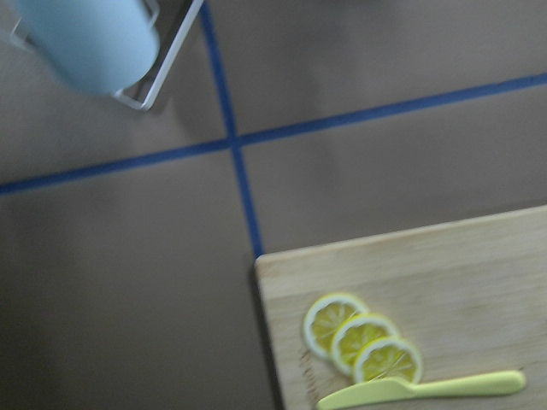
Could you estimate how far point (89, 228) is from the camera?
37.1cm

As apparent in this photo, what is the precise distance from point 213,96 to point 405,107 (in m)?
0.172

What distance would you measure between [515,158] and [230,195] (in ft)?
0.836

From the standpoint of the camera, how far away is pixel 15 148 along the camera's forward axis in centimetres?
37.0

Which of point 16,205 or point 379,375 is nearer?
point 379,375

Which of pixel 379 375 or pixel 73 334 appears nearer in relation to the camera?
pixel 379 375

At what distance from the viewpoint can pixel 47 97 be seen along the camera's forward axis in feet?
1.201

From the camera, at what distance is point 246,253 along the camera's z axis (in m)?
0.365

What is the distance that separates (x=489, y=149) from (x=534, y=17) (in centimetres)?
11.9

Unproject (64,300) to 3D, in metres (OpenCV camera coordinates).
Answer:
(-0.198, 0.088, 0.375)

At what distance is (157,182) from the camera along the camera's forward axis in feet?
1.199

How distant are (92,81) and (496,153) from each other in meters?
0.327

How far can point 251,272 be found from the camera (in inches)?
14.39

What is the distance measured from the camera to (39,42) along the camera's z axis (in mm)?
231

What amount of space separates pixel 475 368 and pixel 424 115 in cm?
22.8

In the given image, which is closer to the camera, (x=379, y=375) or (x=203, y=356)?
(x=379, y=375)

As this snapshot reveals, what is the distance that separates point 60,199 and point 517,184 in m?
0.415

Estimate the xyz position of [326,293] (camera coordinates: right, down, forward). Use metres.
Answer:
(0.046, 0.076, 0.349)

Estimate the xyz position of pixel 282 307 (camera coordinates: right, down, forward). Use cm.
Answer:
(0.8, 8.8, 35.1)

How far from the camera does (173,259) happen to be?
0.368m

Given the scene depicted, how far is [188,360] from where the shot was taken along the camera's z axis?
0.372 metres
